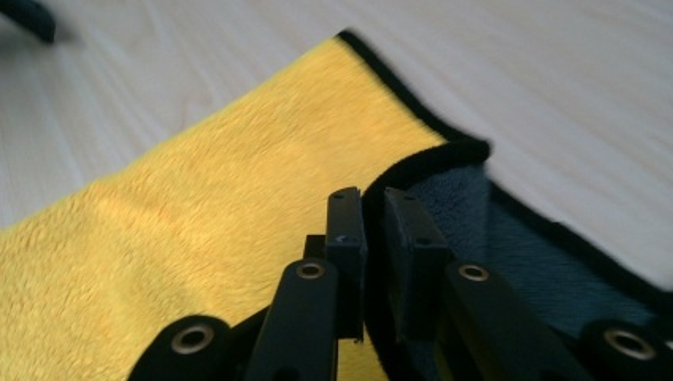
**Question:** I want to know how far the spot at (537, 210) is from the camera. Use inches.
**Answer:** 5.9 inches

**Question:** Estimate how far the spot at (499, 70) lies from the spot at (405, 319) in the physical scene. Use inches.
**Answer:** 6.8 inches

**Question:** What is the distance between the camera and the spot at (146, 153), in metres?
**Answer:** 0.165 metres

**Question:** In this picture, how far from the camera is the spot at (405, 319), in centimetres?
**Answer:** 7.3 centimetres

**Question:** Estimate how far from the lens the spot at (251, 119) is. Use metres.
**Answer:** 0.159 metres

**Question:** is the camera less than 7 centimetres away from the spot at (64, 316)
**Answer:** No

